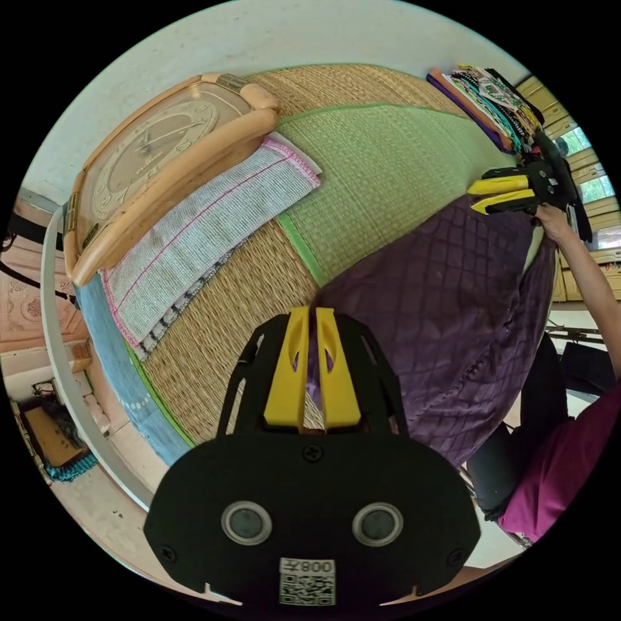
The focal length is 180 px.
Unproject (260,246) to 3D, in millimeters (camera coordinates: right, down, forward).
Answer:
(-64, -82, 201)

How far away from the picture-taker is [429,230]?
230 millimetres

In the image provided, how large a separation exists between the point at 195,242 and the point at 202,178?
8.5 centimetres

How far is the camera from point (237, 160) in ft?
0.558

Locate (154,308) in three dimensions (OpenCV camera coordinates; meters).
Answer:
(-0.194, -0.009, 0.171)

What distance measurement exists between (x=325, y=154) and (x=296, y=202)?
0.332 ft

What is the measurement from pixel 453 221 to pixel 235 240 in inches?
13.34

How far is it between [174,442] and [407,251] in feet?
1.450

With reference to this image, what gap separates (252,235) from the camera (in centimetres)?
19.9

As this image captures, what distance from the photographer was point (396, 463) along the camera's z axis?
0.042 meters

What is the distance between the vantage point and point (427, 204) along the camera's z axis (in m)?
0.226

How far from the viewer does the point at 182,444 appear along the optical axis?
0.185m

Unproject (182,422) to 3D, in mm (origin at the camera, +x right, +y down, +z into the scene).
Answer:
(-184, 150, 188)

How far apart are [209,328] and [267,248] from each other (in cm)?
11.8

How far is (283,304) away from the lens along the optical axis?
207 millimetres

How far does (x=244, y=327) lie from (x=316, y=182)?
198 mm

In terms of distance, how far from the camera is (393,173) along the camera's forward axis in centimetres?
21.8

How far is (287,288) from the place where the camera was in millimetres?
206
